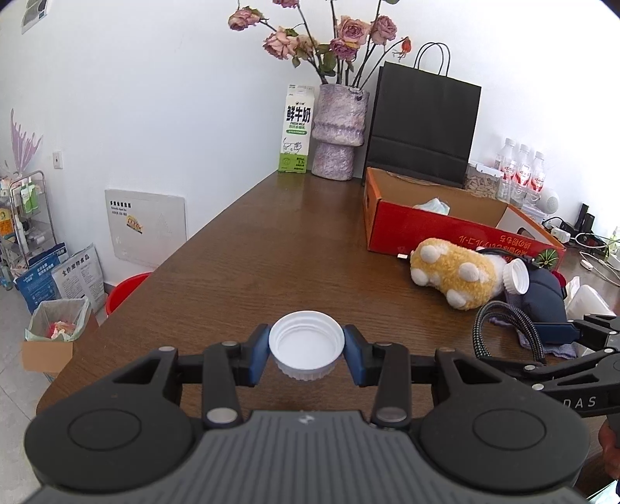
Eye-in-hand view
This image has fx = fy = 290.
Question: The wooden table at (240, 248) is how far from the camera (metres)?
Answer: around 0.351 meters

Question: The white screw cap at (306, 349) is how far from the camera (metres)?
Answer: around 0.134 meters

Question: The spot at (421, 202) is how far from the camera (metres)?
Answer: around 0.554 meters

Question: The spot at (294, 166) is how far from the camera (metres)?
Answer: around 0.731 meters

Question: The spot at (547, 183) is how far from the camera (metres)?
Answer: around 0.676 meters

